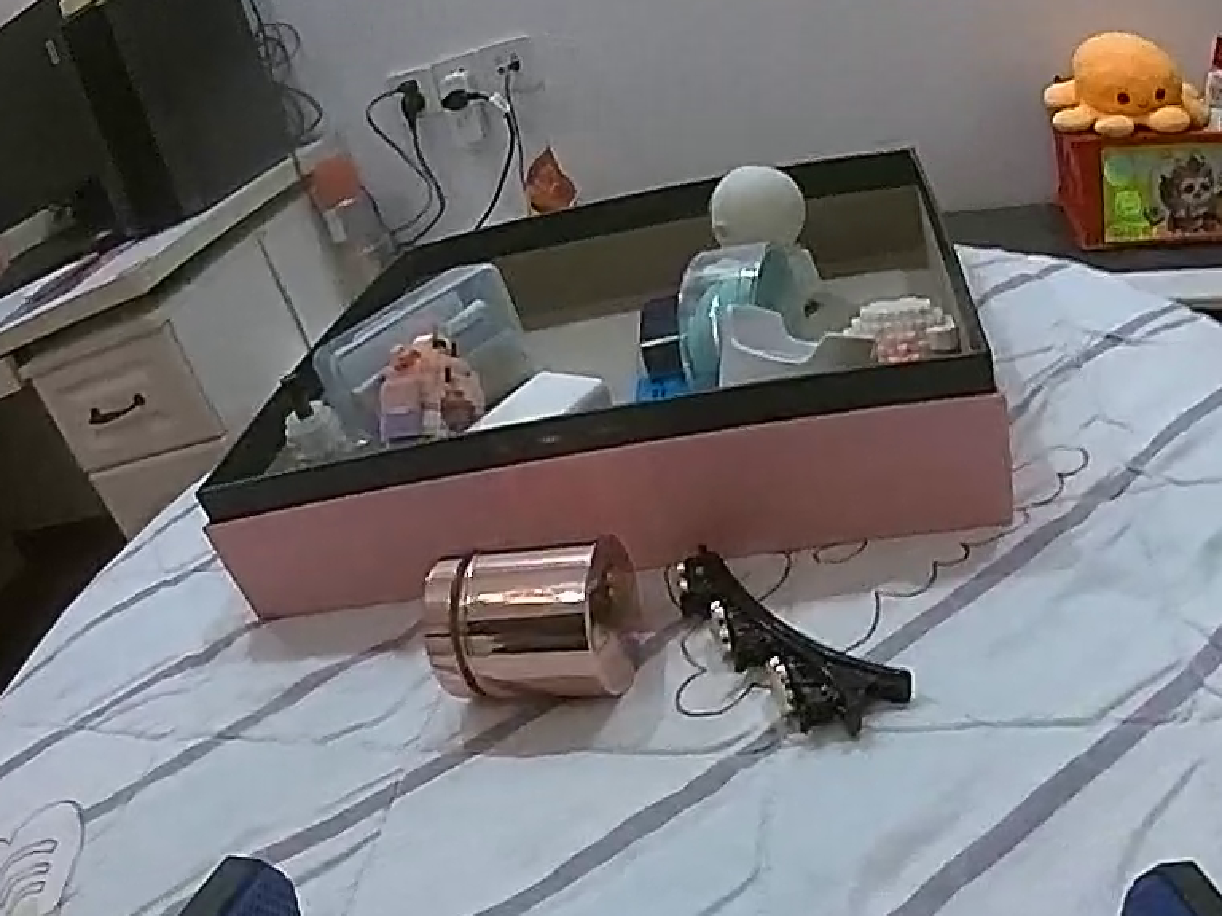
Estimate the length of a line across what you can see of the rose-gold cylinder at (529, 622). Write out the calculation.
Physical size ≈ 3.9 cm
Endpoints: (528, 551), (531, 693)
Size in the image = √((531 − 528)² + (693 − 551)²) = 142 px
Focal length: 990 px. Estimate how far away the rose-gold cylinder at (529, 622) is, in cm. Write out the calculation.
Distance from the camera = focal length × physical size ÷ size in the image = 990 × 3.9 ÷ 142 = 27.2 cm
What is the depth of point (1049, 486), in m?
0.305
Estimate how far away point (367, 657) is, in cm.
32.0
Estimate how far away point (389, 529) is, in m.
0.323
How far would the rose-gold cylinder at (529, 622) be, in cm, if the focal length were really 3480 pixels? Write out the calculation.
Distance from the camera = focal length × physical size ÷ size in the image = 3480 × 3.9 ÷ 142 = 95.6 cm
